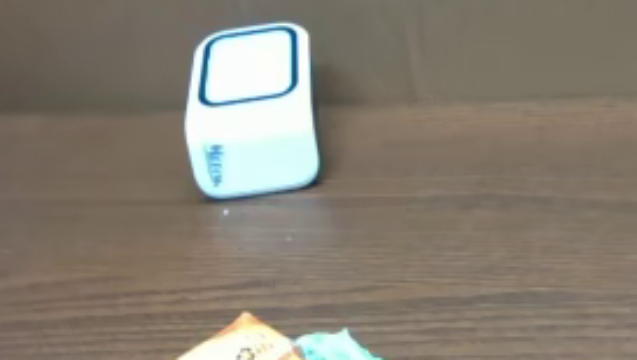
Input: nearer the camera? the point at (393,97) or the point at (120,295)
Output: the point at (120,295)
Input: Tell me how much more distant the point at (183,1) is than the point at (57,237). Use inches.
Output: 5.1 inches
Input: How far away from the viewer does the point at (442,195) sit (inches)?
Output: 19.7 inches
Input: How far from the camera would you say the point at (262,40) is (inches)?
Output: 22.8 inches
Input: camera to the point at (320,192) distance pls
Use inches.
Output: 21.1 inches
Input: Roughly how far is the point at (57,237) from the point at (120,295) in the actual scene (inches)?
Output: 4.2 inches
